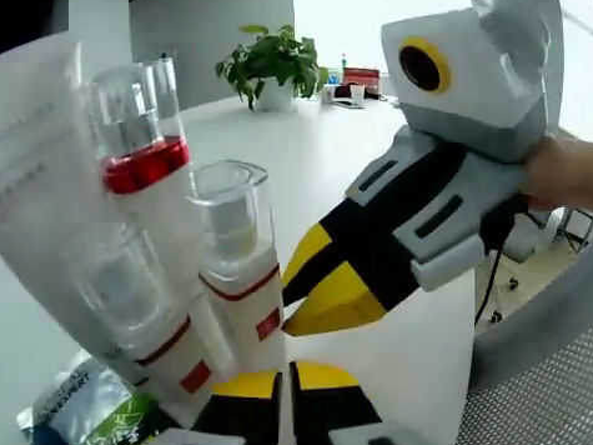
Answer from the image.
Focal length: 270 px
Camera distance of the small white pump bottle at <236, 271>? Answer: 8.8 cm
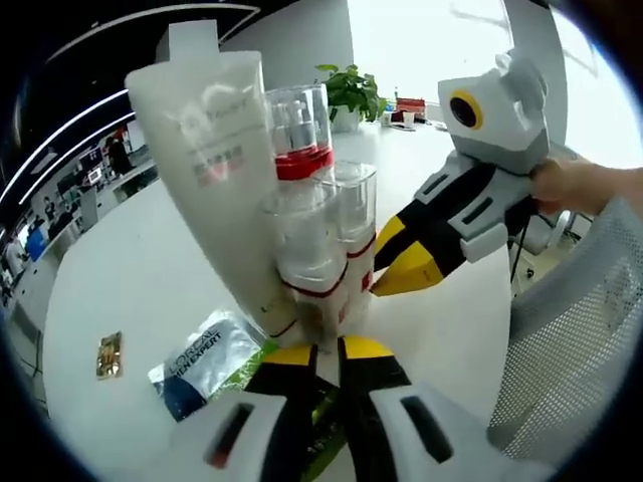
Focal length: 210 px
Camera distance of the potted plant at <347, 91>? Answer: 68.6 cm
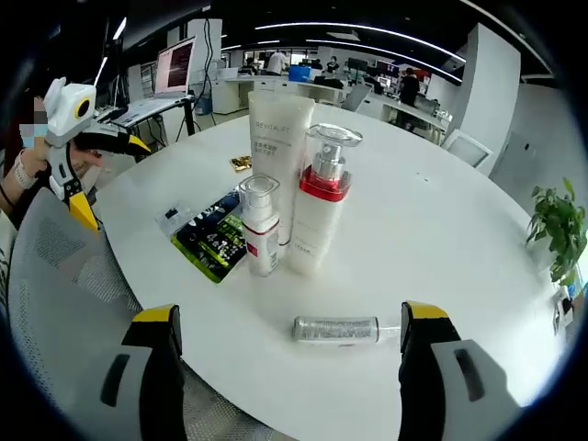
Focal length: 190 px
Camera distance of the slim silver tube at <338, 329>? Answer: 15.8 cm
